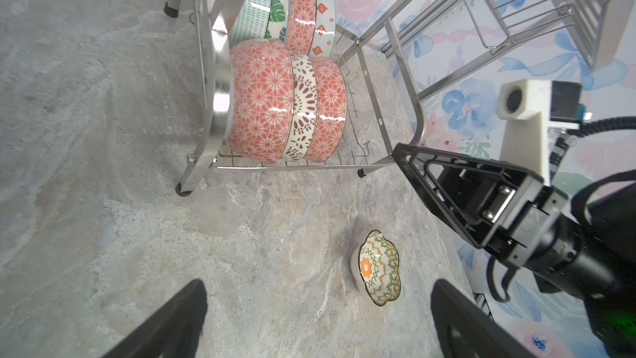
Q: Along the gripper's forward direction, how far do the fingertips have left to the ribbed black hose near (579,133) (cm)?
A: about 12 cm
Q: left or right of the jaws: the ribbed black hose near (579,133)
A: right
